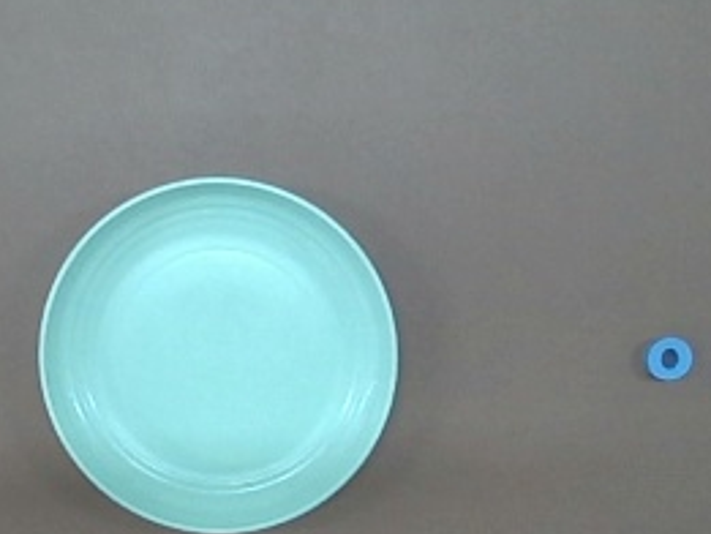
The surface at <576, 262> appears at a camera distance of 62 cm.
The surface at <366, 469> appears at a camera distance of 61 cm.
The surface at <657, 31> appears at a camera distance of 62 cm.
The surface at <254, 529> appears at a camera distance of 58 cm.
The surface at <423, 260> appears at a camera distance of 61 cm.
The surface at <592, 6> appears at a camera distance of 61 cm.
